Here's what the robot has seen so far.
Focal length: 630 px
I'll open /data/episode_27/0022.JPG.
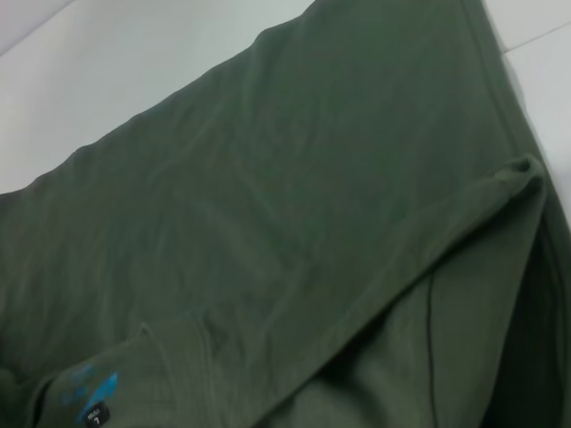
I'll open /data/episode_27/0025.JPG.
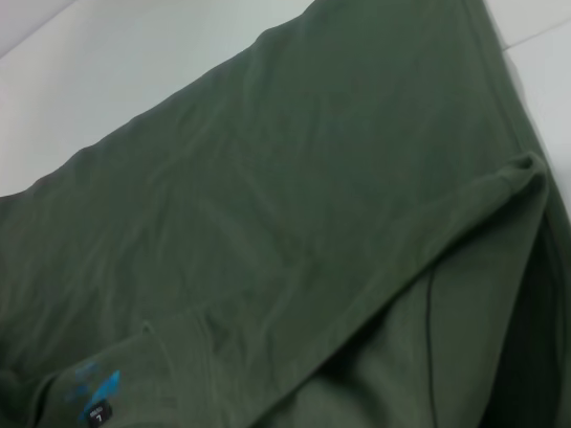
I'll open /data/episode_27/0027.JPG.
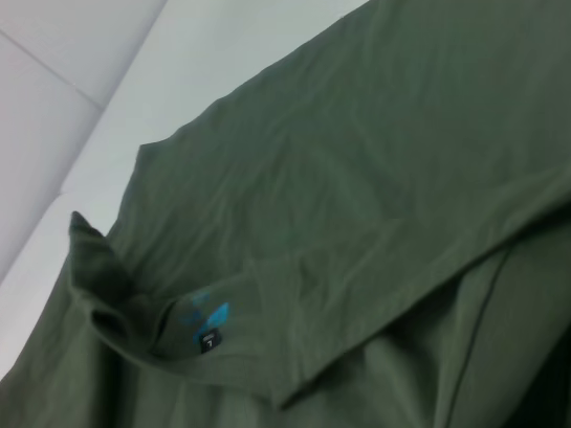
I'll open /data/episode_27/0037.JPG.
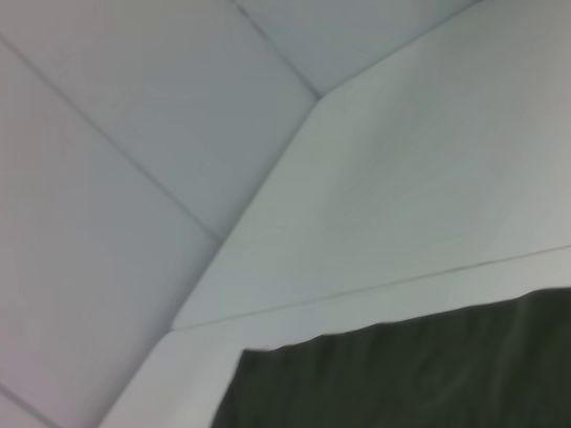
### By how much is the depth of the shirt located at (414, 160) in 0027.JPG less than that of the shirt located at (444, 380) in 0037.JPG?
10.5 cm.

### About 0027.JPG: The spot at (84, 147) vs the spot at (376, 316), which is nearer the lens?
The spot at (376, 316).

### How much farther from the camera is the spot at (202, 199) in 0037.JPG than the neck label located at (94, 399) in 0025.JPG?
74.9 cm.

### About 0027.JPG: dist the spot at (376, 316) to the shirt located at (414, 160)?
10.5 cm.

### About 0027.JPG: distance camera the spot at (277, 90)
57.0 cm.

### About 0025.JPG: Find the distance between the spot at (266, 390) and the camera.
30.5 cm.

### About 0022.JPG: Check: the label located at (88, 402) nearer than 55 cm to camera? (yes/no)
Yes.

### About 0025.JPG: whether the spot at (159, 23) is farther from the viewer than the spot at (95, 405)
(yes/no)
Yes.

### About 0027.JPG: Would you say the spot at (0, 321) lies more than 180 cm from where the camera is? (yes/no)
No.

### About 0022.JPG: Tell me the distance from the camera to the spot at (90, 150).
62.3 cm.

